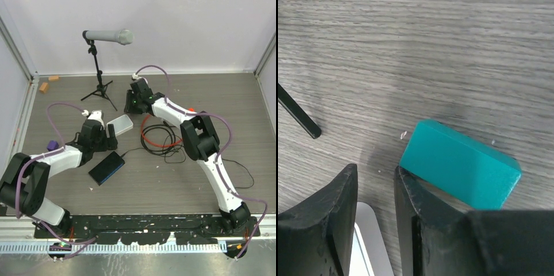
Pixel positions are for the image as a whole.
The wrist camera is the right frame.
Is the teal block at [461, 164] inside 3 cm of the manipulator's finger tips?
no
